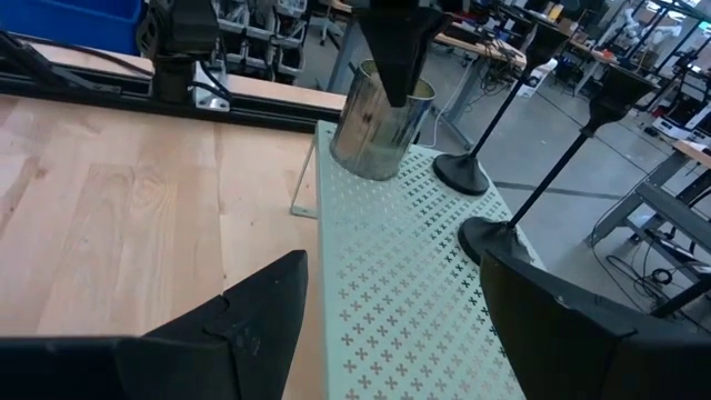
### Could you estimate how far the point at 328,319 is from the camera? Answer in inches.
8.8in

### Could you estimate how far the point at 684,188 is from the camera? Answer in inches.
91.8in

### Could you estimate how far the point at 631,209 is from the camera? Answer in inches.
89.3in

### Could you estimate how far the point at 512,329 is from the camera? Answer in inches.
3.4in

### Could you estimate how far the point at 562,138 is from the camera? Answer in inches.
160.5in

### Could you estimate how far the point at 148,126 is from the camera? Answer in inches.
20.1in

